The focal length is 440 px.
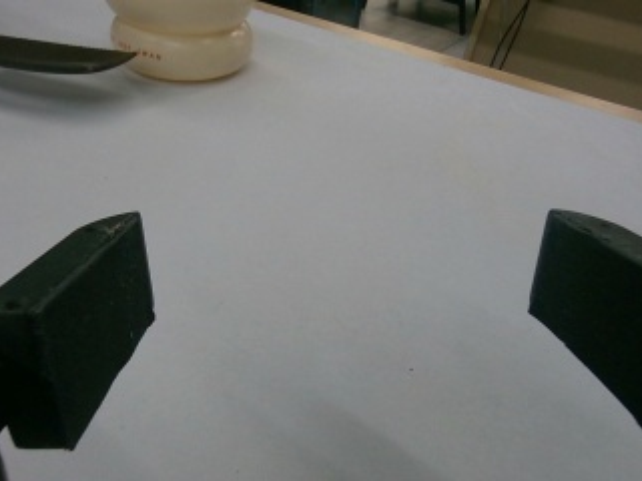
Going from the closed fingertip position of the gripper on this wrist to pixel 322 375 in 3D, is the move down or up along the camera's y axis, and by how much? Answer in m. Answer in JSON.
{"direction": "down", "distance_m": 0.039}

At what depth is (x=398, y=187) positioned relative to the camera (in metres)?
0.238

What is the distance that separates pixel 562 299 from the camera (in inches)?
3.65

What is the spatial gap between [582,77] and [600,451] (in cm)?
146.2

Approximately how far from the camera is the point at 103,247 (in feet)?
0.250

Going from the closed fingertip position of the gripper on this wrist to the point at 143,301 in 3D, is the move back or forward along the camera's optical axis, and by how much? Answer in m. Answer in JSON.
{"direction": "back", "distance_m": 0.022}

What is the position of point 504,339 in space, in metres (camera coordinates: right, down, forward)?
(0.070, 0.038, 0.167)

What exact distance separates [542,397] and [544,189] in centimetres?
14.4

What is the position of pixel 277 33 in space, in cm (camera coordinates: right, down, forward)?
(-4.2, -20.0, 41.7)

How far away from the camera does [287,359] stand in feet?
0.494

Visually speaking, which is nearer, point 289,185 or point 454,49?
point 289,185

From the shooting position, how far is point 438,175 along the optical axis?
0.829 ft

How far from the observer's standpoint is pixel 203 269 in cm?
17.7

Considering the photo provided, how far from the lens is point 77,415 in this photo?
0.224 feet

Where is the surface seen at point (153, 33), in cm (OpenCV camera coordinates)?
(-11.1, -13.8, 28.5)

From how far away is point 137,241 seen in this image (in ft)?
0.286

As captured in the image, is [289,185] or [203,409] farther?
[289,185]

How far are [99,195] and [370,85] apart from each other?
8.84 inches

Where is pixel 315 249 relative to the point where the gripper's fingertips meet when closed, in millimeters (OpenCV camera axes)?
(-8, -2, 81)

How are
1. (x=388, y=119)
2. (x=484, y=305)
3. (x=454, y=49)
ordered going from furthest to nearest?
(x=454, y=49), (x=388, y=119), (x=484, y=305)

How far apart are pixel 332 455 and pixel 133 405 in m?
0.062

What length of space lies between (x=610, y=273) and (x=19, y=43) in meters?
0.325

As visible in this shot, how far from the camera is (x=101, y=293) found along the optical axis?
7.4cm

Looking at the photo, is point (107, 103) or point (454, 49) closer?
point (107, 103)

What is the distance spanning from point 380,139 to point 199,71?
0.135m

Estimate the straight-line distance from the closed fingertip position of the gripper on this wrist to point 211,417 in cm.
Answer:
6.5

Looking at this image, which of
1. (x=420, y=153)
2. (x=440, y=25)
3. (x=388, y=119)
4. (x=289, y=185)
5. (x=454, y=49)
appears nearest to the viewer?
(x=289, y=185)
